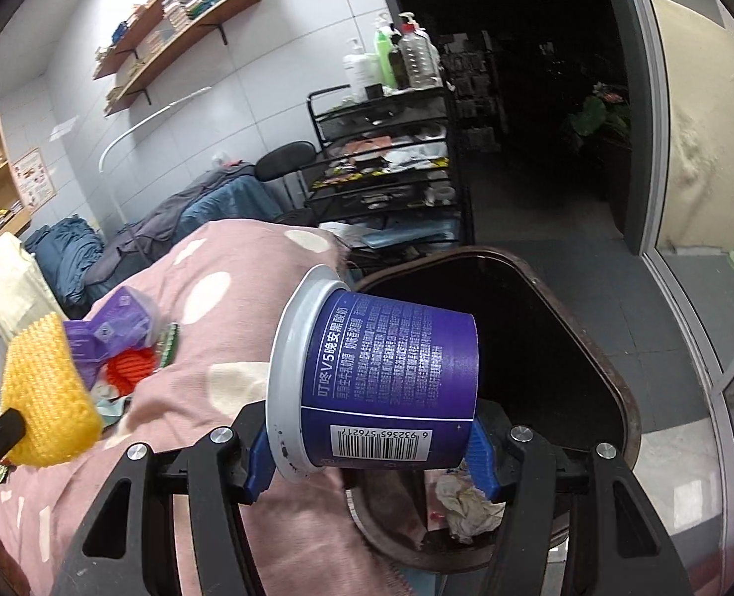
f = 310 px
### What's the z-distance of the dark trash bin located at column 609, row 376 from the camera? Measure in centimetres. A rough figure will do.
17 centimetres

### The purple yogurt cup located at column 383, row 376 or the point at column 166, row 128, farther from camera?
the point at column 166, row 128

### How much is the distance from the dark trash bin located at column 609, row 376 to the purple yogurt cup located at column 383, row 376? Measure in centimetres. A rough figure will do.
20 centimetres

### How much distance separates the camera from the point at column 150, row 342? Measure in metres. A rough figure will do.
0.28 metres

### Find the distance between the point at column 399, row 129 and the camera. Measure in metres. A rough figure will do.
0.64 metres

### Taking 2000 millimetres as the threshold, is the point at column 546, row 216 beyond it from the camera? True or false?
false

